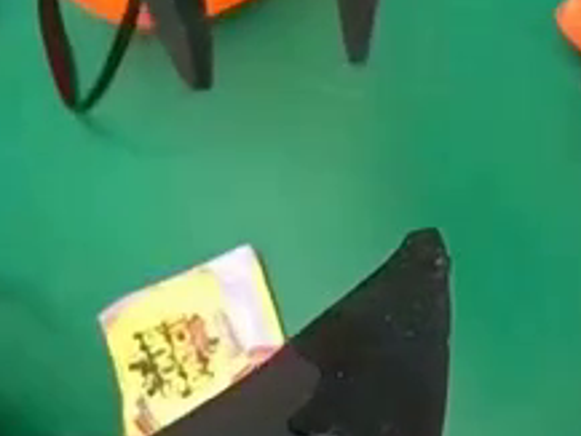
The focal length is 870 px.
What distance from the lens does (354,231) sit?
16.96 inches

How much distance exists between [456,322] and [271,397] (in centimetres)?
33.4

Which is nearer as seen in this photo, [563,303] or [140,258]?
[563,303]

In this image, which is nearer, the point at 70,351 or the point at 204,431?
the point at 204,431

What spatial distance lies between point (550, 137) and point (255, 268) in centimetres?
15.9

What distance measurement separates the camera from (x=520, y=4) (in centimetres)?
46.1

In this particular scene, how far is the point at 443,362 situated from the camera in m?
0.10

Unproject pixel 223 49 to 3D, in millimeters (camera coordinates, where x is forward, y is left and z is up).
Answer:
(510, 37, 98)

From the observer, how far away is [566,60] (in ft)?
1.43

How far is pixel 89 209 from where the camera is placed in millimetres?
485

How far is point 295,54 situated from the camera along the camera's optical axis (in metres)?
0.49

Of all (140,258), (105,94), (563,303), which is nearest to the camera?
(563,303)

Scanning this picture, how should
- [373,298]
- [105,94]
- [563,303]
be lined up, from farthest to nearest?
[105,94] > [563,303] > [373,298]

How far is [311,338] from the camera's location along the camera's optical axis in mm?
81

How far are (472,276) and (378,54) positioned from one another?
14.4 cm

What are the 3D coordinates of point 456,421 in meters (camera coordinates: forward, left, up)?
(0.375, -0.072, -0.087)

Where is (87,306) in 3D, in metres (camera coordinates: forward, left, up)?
(0.459, 0.097, -0.042)

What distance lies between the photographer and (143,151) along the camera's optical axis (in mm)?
493

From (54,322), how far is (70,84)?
0.14m

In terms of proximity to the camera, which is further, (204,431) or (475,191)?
(475,191)

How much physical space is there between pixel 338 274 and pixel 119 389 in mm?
114

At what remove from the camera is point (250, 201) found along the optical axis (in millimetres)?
457

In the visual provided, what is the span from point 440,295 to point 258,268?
1.127 feet
